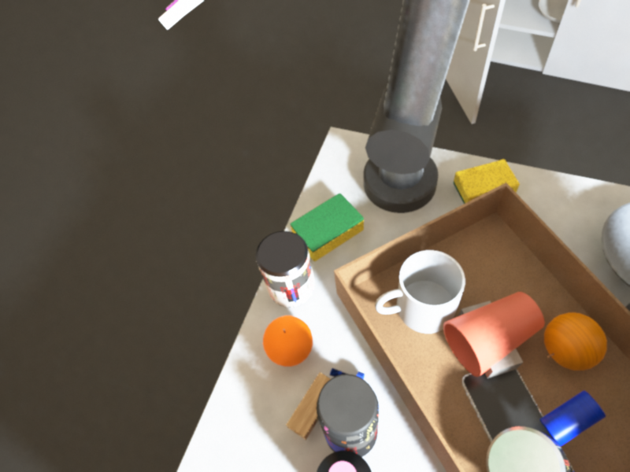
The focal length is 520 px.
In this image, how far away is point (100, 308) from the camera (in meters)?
1.585

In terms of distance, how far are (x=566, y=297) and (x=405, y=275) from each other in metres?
0.240

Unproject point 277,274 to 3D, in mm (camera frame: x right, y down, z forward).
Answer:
(-51, 53, 700)

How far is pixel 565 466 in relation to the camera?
1.831 feet

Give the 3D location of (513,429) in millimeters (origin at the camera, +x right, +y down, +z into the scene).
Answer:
(230, 224, 598)

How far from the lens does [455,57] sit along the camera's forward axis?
183.1 cm

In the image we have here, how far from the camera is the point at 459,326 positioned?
66.8cm

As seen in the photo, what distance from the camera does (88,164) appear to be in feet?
6.253

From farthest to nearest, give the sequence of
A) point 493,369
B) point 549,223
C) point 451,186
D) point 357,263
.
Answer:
point 451,186 > point 549,223 > point 357,263 > point 493,369

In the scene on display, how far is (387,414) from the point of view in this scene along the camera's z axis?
69.6 centimetres

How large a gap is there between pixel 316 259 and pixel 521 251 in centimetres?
32.1

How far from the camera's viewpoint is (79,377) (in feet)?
4.834

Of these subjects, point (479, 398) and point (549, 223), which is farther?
point (549, 223)

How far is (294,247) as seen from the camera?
71.8 cm

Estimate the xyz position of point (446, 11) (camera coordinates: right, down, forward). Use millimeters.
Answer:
(144, -245, 562)

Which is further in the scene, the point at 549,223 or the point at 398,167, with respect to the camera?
the point at 549,223

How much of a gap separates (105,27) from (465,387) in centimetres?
231.5

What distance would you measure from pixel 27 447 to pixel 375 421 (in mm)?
1226

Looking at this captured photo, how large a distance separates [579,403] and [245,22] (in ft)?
6.938

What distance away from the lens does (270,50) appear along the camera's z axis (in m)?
2.154

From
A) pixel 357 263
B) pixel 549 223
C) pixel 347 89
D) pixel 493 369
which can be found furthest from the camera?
pixel 347 89

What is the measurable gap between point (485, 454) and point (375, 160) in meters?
0.429

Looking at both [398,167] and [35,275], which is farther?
[35,275]
